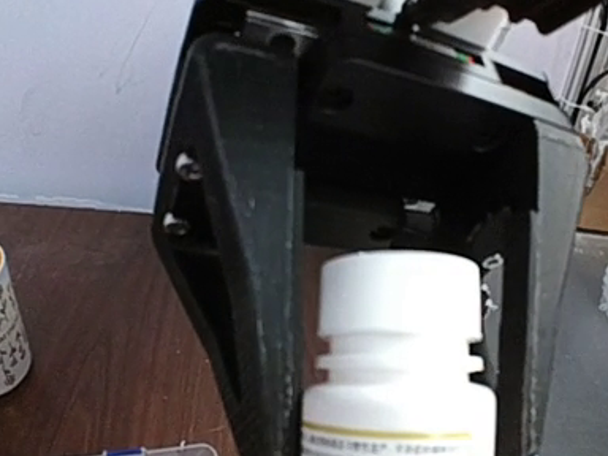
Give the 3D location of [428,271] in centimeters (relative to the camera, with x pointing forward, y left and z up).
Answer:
(8.0, -1.9, -0.7)

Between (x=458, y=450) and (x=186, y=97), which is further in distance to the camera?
(x=186, y=97)

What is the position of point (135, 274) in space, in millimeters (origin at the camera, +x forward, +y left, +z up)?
(601, 197, -53)

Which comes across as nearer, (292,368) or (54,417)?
(292,368)

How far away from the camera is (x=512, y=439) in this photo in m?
0.101

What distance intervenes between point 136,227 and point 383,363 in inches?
25.62

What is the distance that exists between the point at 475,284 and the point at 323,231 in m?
0.071

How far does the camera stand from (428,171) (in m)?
0.140

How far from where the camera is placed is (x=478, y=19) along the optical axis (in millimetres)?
124

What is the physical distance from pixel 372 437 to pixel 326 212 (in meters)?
0.082

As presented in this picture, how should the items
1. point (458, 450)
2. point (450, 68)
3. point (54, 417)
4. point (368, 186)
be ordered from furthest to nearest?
1. point (54, 417)
2. point (368, 186)
3. point (450, 68)
4. point (458, 450)

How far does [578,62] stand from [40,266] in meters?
0.764

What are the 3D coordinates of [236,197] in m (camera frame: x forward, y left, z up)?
(0.089, 0.011, 0.005)

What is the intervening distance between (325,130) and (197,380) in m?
0.401

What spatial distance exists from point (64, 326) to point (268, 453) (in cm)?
49.7

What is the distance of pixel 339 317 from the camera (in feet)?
0.269

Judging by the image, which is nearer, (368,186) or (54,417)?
(368,186)

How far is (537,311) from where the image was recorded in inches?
4.15

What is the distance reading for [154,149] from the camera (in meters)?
0.739

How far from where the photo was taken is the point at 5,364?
409 mm

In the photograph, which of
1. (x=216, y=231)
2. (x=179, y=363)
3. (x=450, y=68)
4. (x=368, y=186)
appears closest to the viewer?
(x=216, y=231)

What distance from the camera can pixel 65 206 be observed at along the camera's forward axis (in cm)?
70.8

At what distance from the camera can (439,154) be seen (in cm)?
13.0
